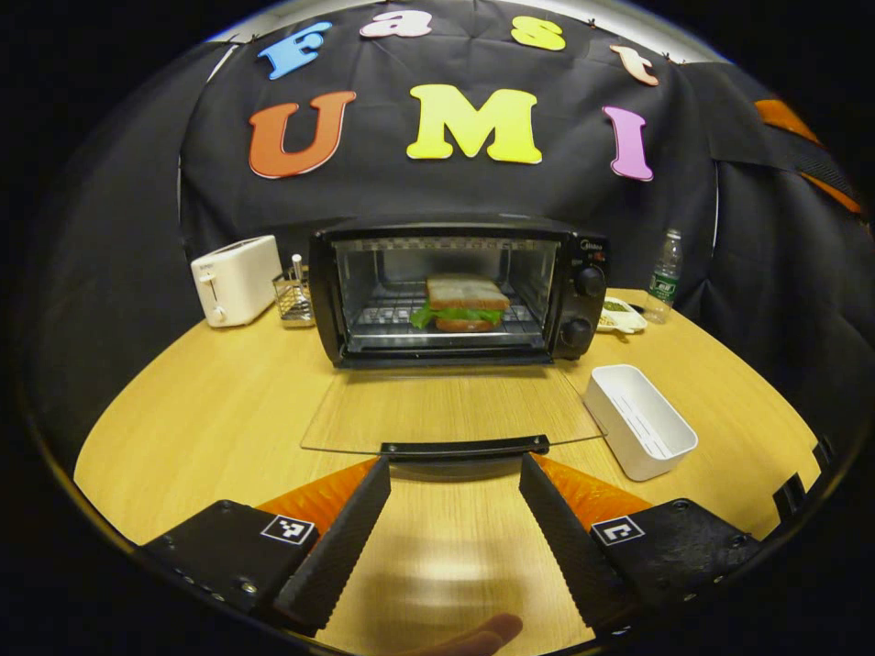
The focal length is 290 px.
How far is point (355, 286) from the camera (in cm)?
34.7
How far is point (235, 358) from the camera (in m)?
0.344
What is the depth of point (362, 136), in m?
0.509
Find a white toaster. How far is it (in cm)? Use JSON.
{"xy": [233, 272], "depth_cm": 37.5}
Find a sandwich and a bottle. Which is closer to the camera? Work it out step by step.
Sandwich: at (466, 305), depth: about 33.4 cm
Bottle: at (666, 273), depth: about 42.0 cm
Compare the depths: 33.4 < 42.0
Closer: sandwich
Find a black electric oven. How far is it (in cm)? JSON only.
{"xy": [368, 290], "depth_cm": 41.6}
